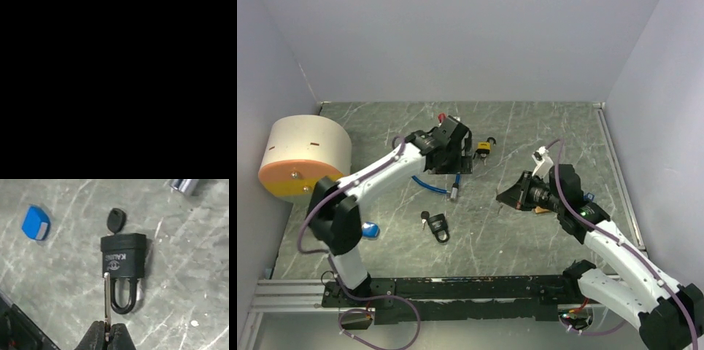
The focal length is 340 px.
**Question:** is the camera less than 70 centimetres away from the black padlock at x=124, y=268
**Answer:** yep

**Question:** Determine the distance from point x=54, y=227 to the black padlock at x=124, y=268. [cm] Roughly is fine. Spell it out.
**Answer:** nineteen centimetres

**Question:** Depth estimate for point x=132, y=329, please. [cm] Roughly is fine. Spell it out.
**Answer:** thirty-eight centimetres

**Question:** Where along the depth axis is point x=6, y=314, counting from the camera (cm)? Roughly is fine. Spell it out.
**Answer:** fifty-eight centimetres

**Question:** Compute the depth of the black-headed key at x=117, y=219 in camera coordinates. [cm] Roughly is fine. Spell it out.
**Answer:** forty-one centimetres

